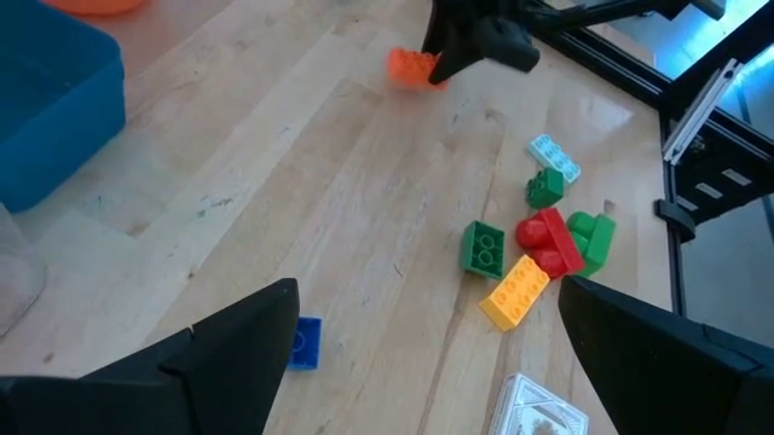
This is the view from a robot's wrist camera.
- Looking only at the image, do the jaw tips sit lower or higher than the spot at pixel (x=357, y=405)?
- higher
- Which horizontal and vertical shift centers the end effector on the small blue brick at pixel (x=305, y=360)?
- 6.4 cm to the left, then 11.2 cm down
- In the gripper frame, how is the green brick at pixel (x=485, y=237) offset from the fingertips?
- 7.2 cm to the right, then 7.4 cm down, then 22.0 cm forward
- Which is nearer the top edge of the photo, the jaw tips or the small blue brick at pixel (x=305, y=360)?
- the jaw tips
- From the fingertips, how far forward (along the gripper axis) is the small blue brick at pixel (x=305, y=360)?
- 10.6 cm
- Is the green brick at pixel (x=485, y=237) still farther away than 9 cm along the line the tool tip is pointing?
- yes
